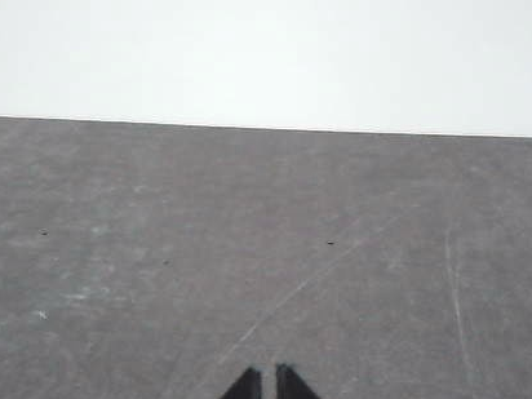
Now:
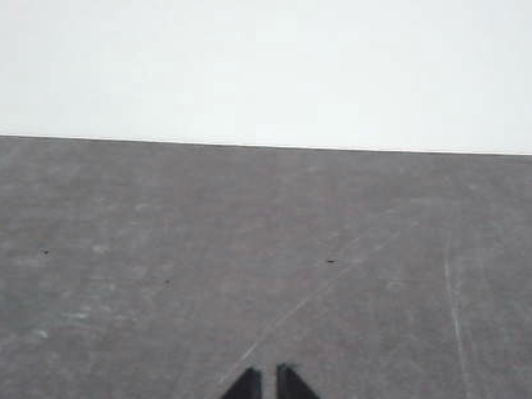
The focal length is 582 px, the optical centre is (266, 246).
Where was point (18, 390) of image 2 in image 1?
[17, 370]
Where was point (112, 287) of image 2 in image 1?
[112, 268]
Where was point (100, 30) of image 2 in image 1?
[97, 9]
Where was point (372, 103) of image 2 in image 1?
[373, 85]
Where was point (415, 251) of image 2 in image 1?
[415, 233]
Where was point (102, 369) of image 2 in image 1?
[102, 350]
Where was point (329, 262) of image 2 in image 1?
[329, 244]
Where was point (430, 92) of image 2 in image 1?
[432, 73]
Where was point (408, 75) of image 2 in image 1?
[410, 56]
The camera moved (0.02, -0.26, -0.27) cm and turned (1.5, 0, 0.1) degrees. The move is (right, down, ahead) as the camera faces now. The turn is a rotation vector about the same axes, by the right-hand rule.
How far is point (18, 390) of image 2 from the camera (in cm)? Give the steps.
In image 1: (17, 370)
Lens distortion: small
Corrected for the turn = (17, 370) rotated by (-1.5, 0, -0.1) degrees = (16, 386)
Parallax in y = 386 - 390 = -4 px, too small to triangulate
Depth ≈ 32.4 cm
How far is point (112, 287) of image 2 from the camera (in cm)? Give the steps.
In image 1: (112, 268)
Lens distortion: small
Corrected for the turn = (112, 268) rotated by (-1.5, 0, -0.1) degrees = (112, 284)
Parallax in y = 284 - 287 = -3 px, too small to triangulate
Depth ≈ 42.3 cm
